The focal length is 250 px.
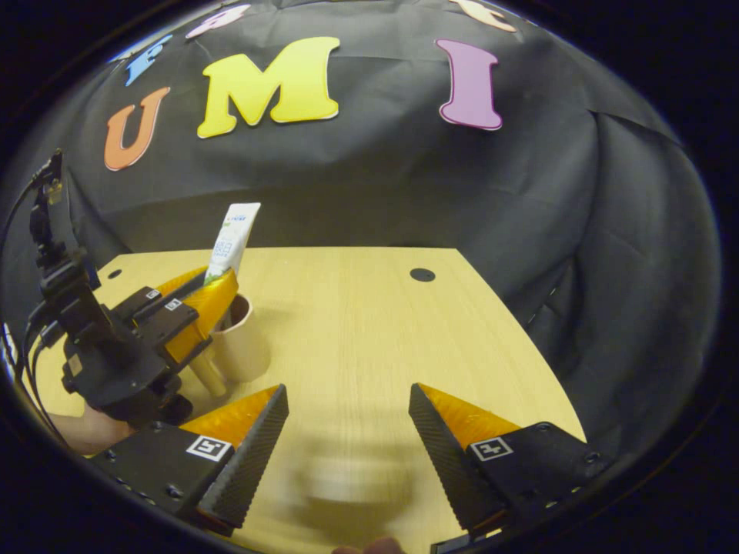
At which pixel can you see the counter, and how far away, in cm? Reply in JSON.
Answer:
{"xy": [358, 308], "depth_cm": 40.7}

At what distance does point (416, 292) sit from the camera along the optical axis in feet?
1.50

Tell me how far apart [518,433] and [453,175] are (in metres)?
0.55

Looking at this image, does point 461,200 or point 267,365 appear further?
point 461,200

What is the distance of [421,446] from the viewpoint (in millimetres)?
199

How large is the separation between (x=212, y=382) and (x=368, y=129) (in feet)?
1.79

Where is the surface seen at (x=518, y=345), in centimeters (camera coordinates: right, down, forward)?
(24.6, 12.3, 33.5)

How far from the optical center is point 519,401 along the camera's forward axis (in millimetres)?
242

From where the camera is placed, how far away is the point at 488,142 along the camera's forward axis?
42.9cm

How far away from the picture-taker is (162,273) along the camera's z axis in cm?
44.7

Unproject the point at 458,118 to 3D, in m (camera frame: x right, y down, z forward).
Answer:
(0.195, -0.377, 0.391)

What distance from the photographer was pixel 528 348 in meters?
0.33

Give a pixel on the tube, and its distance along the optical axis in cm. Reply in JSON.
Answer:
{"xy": [232, 245], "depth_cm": 19.8}

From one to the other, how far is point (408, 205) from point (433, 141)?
0.18m

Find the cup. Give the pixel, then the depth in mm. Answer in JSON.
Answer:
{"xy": [240, 338], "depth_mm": 223}

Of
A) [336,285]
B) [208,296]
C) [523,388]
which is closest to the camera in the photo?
[208,296]

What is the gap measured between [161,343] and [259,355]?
15.8 cm

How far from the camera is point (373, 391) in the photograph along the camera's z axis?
266 millimetres

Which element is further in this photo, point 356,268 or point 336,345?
point 356,268

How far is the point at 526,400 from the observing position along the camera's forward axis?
24.1cm
